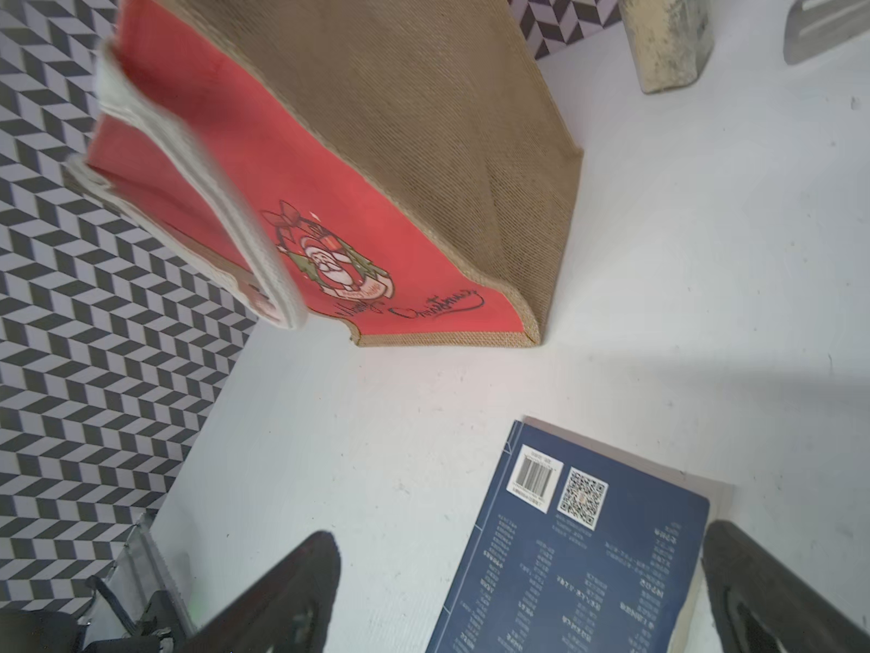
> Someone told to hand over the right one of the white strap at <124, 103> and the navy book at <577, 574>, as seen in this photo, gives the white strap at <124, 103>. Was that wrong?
yes
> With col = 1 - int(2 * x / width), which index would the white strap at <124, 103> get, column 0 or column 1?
column 1
